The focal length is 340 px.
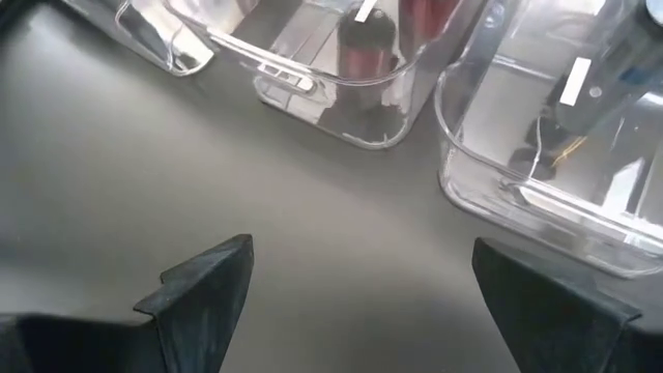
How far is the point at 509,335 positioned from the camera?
0.291 ft

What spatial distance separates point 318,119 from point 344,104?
0.03 m

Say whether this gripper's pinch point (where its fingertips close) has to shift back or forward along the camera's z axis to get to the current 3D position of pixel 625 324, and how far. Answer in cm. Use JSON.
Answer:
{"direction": "back", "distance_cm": 5.2}

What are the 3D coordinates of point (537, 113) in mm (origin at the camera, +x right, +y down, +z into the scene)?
(148, -55, 241)

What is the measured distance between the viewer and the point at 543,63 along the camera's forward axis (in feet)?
0.82

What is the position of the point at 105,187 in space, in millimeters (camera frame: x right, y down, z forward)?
(-203, -3, 298)

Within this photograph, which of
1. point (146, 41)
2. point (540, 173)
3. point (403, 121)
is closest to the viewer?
point (540, 173)

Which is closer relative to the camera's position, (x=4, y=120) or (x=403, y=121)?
(x=403, y=121)

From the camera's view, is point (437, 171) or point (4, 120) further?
point (4, 120)

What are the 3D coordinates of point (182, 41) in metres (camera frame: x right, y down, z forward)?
(-0.148, -0.146, 0.330)

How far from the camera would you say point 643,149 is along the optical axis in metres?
0.22

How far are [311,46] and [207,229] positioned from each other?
0.18 m

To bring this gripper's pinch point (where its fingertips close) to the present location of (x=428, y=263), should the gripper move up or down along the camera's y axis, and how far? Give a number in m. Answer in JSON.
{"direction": "down", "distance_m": 0.032}

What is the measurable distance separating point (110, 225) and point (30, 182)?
107mm

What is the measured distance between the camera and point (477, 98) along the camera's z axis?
0.25 metres

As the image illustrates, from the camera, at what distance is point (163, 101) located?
0.31 meters

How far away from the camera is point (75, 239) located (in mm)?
288

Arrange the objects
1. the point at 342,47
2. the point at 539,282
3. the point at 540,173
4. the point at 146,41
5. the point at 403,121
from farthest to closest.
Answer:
the point at 146,41
the point at 342,47
the point at 403,121
the point at 540,173
the point at 539,282

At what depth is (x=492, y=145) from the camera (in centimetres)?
24.1

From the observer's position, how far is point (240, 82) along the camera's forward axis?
302 millimetres

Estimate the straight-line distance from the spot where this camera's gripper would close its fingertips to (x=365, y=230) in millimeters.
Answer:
135

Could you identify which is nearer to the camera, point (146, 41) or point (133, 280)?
point (133, 280)

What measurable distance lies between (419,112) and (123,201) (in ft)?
0.85

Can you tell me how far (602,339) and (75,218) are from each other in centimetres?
36.2

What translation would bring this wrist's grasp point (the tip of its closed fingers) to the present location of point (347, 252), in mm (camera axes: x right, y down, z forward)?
(1, 26, 131)

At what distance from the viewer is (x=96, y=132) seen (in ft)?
1.04

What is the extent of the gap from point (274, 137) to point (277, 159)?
0.79 inches
